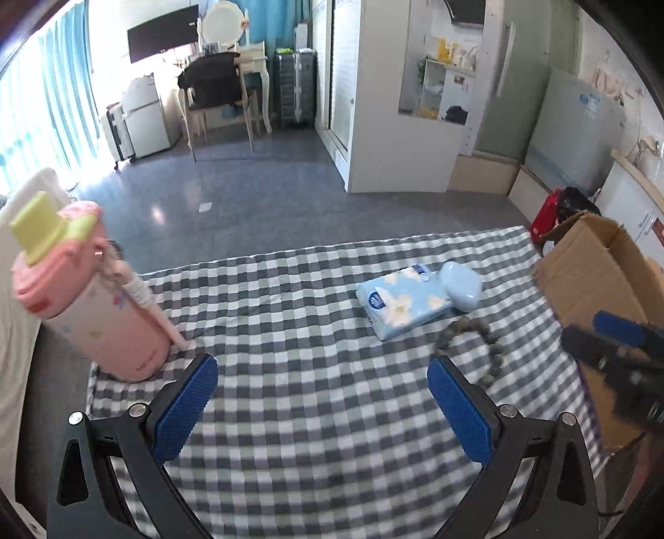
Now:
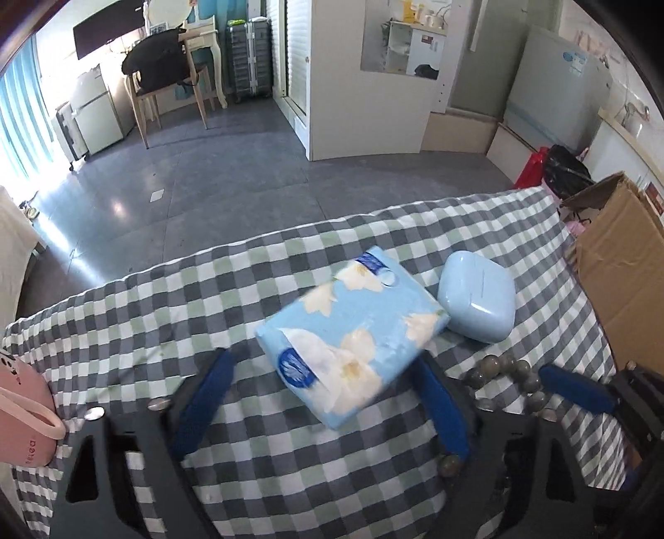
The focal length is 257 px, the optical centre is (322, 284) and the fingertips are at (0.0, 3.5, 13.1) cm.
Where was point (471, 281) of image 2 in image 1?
[454, 277]
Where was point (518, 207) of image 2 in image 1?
[498, 239]
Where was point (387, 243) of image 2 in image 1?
[410, 255]
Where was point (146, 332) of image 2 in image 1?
[249, 290]
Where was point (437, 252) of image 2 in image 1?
[438, 263]
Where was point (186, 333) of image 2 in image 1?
[278, 292]
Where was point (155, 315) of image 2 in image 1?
[259, 282]
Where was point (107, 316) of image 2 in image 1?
[218, 279]
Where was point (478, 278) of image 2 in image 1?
[461, 278]
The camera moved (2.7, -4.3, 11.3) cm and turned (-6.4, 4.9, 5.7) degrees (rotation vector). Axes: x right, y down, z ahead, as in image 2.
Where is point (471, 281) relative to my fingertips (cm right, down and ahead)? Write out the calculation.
Same point in image 1: (454, 277)
Lens distortion: too large to triangulate
Depth by eye ≈ 11.4 cm
Right of the camera ≈ 7.5 cm
Down from the camera ≈ -0.1 cm
Offset = (right, down, depth) - fingertips = (7.5, -0.1, 11.4) - (0.0, 3.5, 13.1) = (7.5, -3.6, -1.7) cm
Would closing now pinch that exact spot? no
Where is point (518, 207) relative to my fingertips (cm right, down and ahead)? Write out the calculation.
Same point in image 1: (498, 239)
Lens distortion: too large to triangulate
Depth by eye ≈ 16.3 cm
Right of the camera ≈ 16.7 cm
Down from the camera ≈ -6.6 cm
Offset = (right, down, depth) - fingertips = (16.7, -6.6, 16.3) - (0.0, 3.5, 13.1) = (16.7, -10.1, 3.2) cm
Would closing now pinch that exact spot? no
